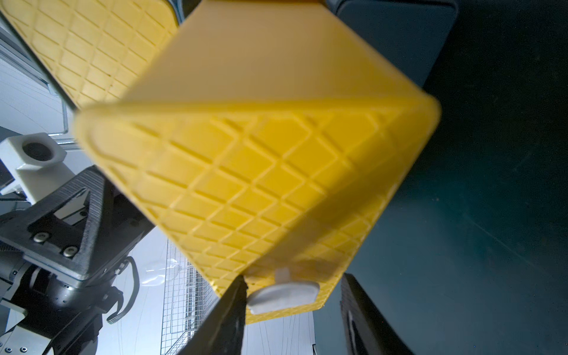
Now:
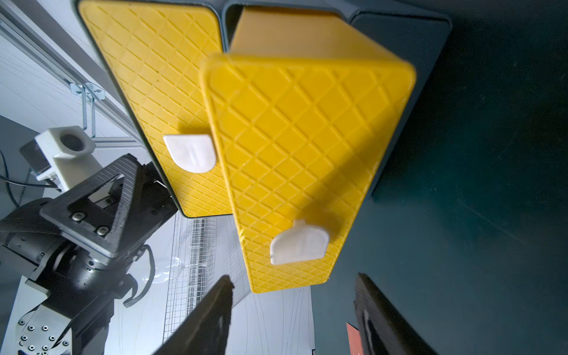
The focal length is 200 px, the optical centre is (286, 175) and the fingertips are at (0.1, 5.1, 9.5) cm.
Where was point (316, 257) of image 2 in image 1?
[305, 303]
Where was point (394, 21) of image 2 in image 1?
[389, 10]
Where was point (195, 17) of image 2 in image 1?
[144, 7]
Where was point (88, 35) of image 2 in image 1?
[13, 33]
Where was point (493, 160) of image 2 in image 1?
[506, 172]
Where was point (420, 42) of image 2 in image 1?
[420, 32]
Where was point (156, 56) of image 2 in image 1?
[103, 57]
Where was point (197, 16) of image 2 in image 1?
[147, 6]
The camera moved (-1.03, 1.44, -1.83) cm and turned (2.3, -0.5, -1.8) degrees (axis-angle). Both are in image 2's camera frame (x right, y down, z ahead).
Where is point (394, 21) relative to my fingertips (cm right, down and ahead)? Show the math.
Same point in image 1: (389, 10)
Lens distortion: small
Without the rotation = (389, 10) rotated by (-2.3, 0.5, 1.8) degrees = (393, 26)
Shift in y = 26 − 21 = 5 px, too small to triangulate
Estimated depth ≈ 11.9 cm
Right of the camera ≈ 6.5 cm
Down from the camera ≈ -8.6 cm
From the fingertips = (right, down, depth) − fingertips = (6.5, -8.6, 11.9) − (0.1, 5.1, 9.5) = (6.4, -13.7, 2.4) cm
Is that point where the fingertips would close? no
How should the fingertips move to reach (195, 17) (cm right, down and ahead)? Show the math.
Same point in image 1: (144, 7)
Lens distortion: small
Without the rotation = (144, 7) rotated by (-2.3, 0.5, 1.8) degrees = (156, 17)
Shift in x = 156 − 195 = -39 px
Pixels from centre = 156 − 286 = -130 px
Depth = (focal length × move right − pixels from centre × move ahead) / shift = (200 × (-1.03) − (-130) × (-1.83)) / (-39) = (-206 − 237.9) / (-39) = -443.9 / (-39) = 11.4 cm
Right of the camera ≈ -5.2 cm
Down from the camera ≈ -8.4 cm
From the fingertips = (right, down, depth) − fingertips = (-5.2, -8.4, 11.4) − (0.1, 5.1, 9.5) = (-5.3, -13.5, 1.9) cm
Is that point where the fingertips would close? no
